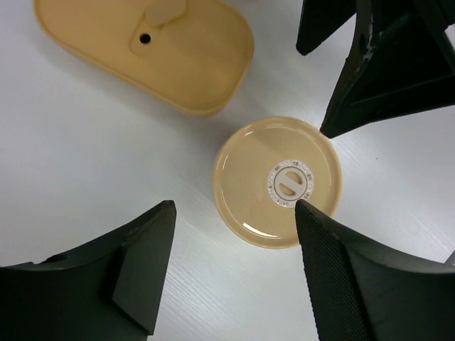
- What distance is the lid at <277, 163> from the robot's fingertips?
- 10.3 cm.
